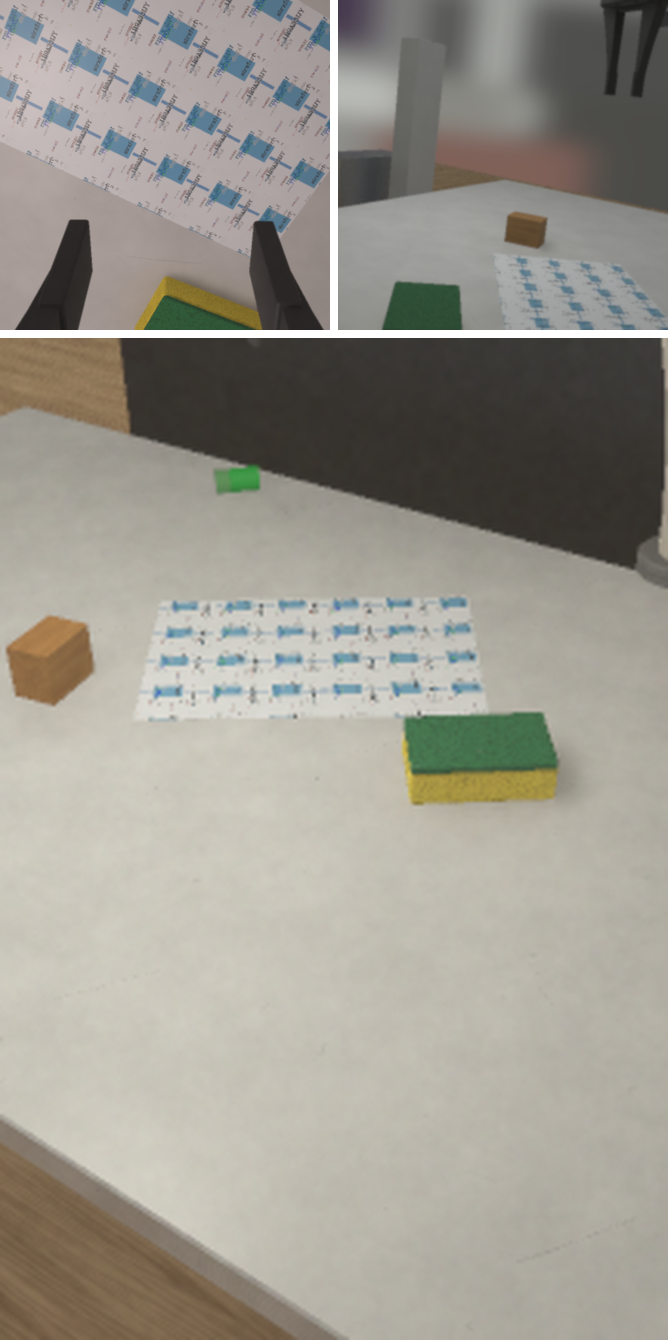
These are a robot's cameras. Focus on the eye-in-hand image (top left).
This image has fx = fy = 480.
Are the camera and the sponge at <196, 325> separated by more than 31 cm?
Yes
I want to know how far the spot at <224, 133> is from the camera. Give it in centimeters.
I'd estimate 39.6 cm.
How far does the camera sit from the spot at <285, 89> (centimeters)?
38.0 cm or so.
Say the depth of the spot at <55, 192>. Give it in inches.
16.5 in.
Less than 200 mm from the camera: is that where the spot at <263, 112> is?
No
